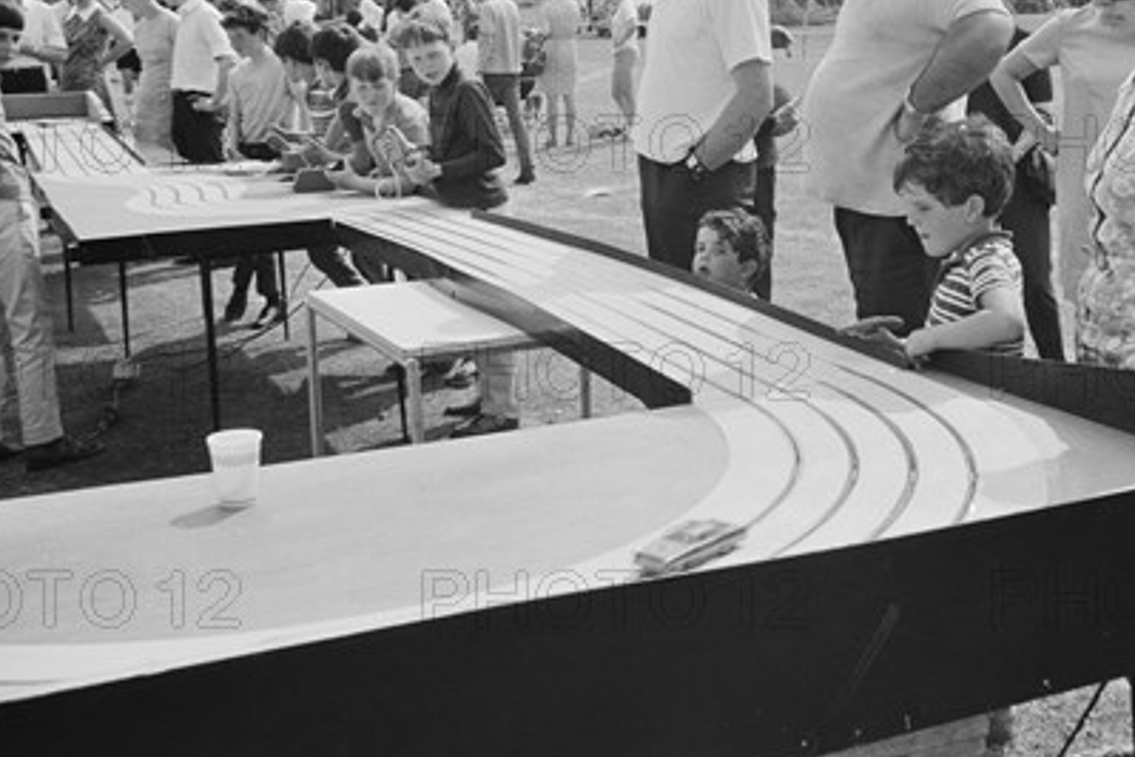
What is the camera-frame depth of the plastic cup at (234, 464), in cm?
190.4
